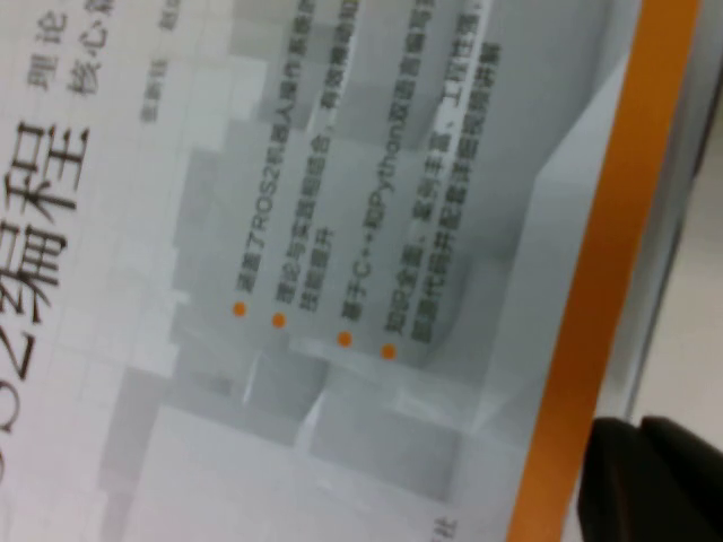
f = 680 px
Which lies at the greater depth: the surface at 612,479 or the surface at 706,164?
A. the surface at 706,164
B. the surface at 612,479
A
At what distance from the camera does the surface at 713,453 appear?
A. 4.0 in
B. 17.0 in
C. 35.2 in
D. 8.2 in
A
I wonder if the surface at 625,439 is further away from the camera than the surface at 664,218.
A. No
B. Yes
A
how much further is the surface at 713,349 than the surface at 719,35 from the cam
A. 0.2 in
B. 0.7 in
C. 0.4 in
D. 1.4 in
D
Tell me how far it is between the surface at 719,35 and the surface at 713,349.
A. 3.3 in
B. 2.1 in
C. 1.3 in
A
